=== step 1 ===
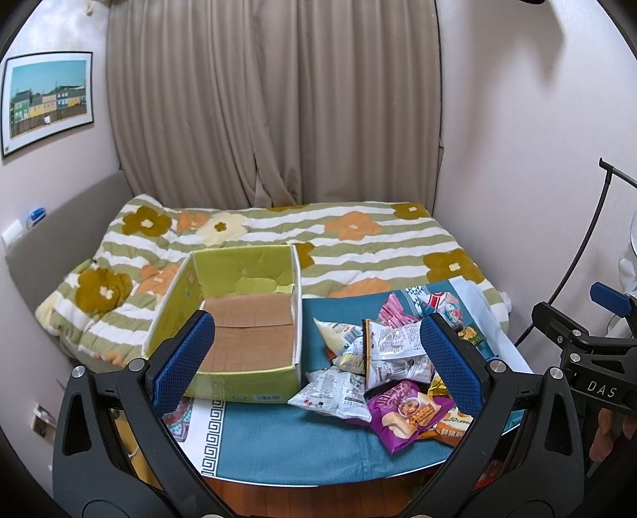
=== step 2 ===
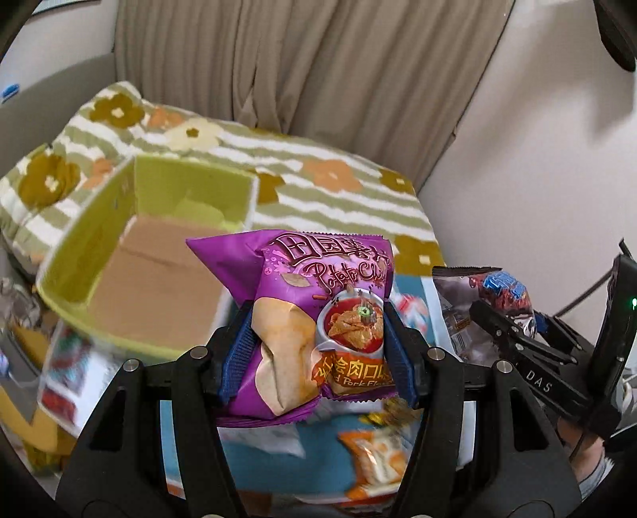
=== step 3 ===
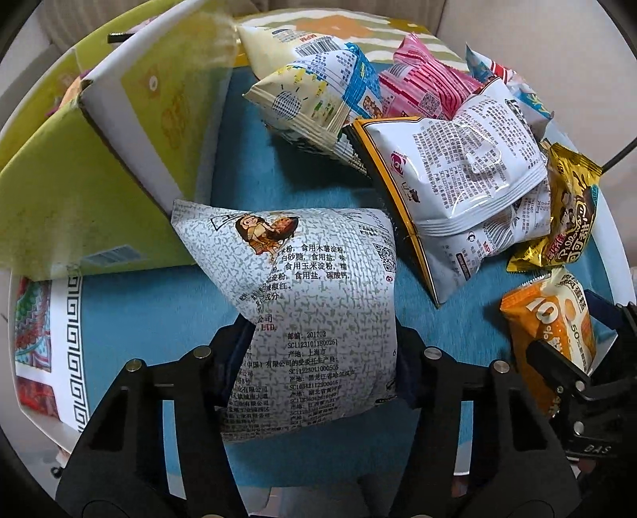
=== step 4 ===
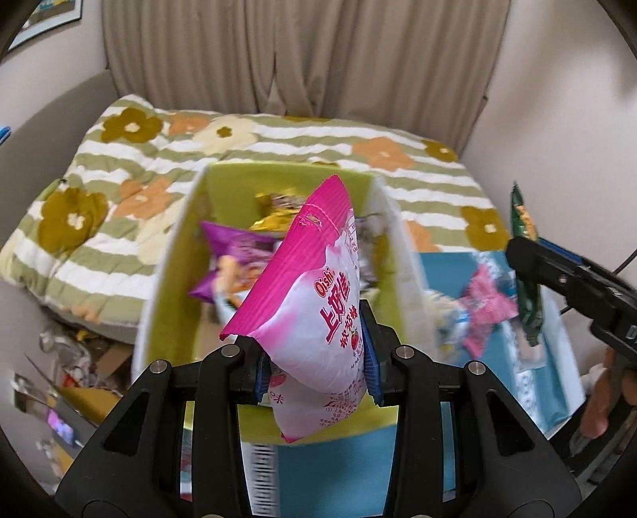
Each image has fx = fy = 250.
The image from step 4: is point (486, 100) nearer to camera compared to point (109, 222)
No

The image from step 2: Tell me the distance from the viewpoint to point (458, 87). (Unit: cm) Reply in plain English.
The camera is 100 centimetres from point (458, 87).

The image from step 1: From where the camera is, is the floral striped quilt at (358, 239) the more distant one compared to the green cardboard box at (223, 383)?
Yes

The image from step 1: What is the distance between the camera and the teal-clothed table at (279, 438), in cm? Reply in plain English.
31 centimetres from the camera.

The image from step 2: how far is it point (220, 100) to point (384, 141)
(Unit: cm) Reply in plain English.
About 98 centimetres apart.

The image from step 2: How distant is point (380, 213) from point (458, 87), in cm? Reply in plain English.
Around 92 centimetres.

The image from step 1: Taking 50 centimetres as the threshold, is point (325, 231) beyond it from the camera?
Yes

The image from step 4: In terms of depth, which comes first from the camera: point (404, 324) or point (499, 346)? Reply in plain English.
Point (404, 324), by the look of it.

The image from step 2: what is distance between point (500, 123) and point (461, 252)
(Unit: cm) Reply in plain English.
Best guess: 69 centimetres.

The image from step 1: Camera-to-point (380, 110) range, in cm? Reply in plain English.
It's about 124 centimetres away.

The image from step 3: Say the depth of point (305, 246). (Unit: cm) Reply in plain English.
Close to 9 centimetres.

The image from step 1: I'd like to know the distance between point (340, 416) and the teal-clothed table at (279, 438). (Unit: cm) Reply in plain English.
Close to 12 centimetres.

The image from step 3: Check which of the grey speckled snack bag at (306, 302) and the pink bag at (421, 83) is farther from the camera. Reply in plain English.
The pink bag is further away.

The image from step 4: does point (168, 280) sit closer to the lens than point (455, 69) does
Yes

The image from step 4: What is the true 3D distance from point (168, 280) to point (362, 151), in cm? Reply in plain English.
Somewhere around 98 centimetres.

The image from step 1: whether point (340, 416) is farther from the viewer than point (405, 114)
No

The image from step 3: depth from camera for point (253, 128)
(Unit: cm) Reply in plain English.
It's roughly 21 centimetres from the lens.

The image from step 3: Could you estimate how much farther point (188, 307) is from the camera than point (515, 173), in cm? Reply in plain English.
Looks like 5 centimetres.

